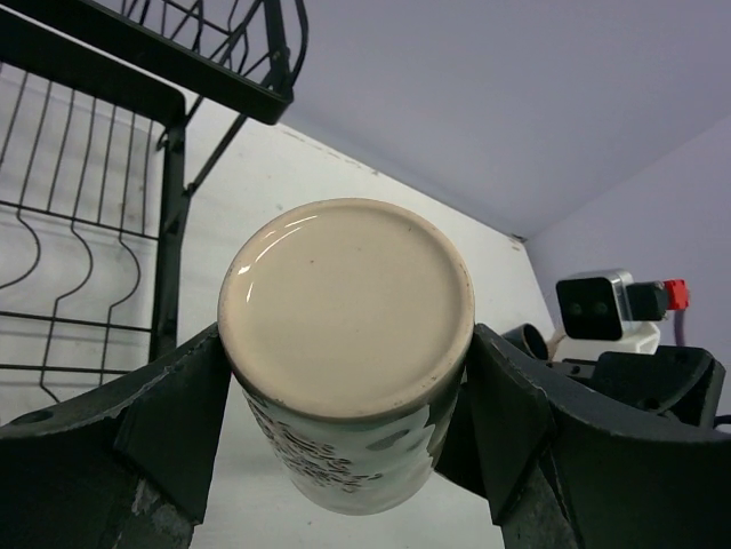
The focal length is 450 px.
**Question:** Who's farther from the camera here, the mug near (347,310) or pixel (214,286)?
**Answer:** pixel (214,286)

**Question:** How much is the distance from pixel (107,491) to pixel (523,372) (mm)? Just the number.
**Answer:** 90

